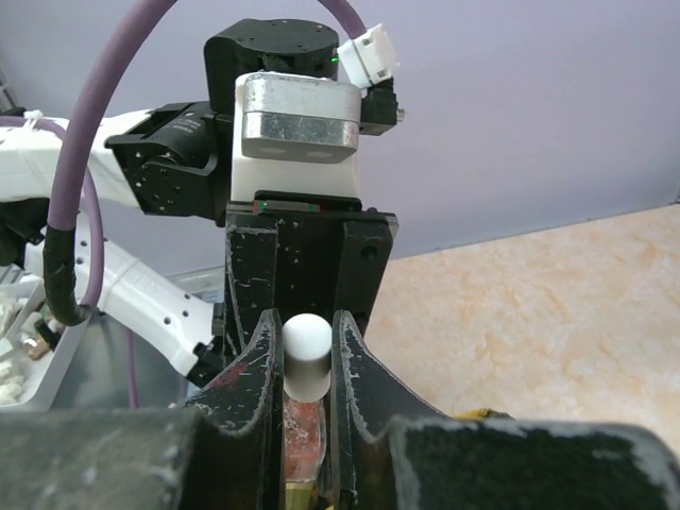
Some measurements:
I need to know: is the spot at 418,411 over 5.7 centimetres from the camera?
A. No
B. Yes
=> B. Yes
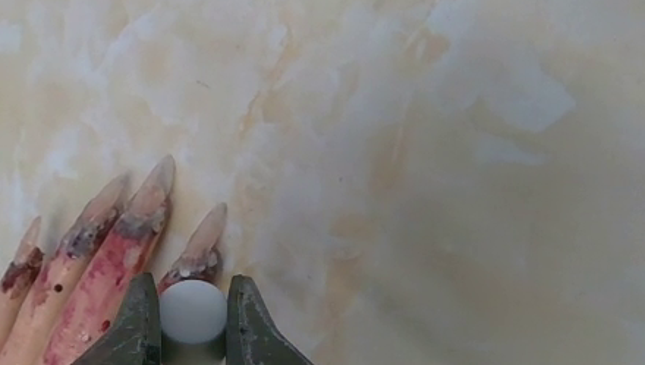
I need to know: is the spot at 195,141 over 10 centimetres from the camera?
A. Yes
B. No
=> A. Yes
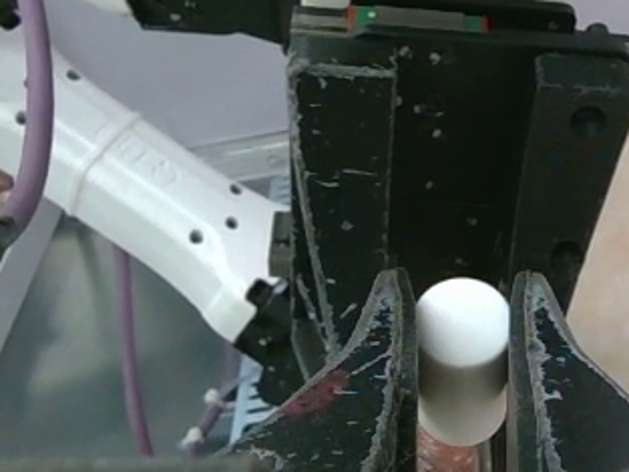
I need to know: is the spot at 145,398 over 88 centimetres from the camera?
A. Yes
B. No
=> B. No
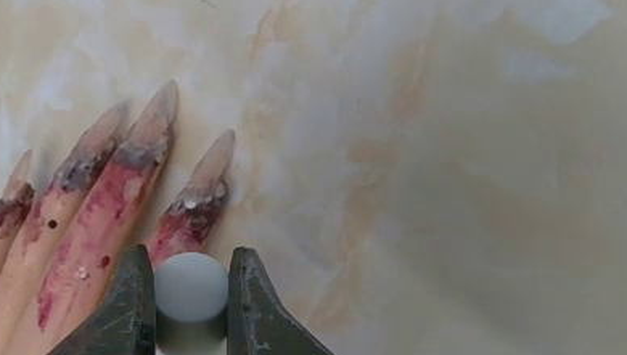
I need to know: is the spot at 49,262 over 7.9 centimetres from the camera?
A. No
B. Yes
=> B. Yes
